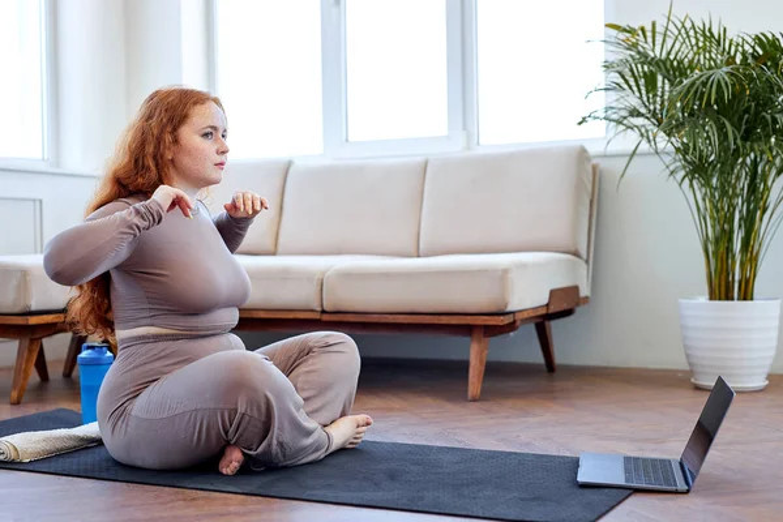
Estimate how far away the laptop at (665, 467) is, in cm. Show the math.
Edges: (577, 481), (735, 394)
True size ~ 38.8 cm
Apparent size = sqrt((735 - 577)**2 + (481 - 394)**2) = 180 px
Focal length ~ 980 px
Depth = focal length * true size / apparent size = 980 * 38.8 / 180 = 211.2 cm
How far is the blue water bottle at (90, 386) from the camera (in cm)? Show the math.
Edges: (91, 342), (95, 421)
True size ~ 23.1 cm
Apparent size = sqrt((95 - 91)**2 + (421 - 342)**2) = 79 px
Depth = focal length * true size / apparent size = 980 * 23.1 / 79 = 286.6 cm
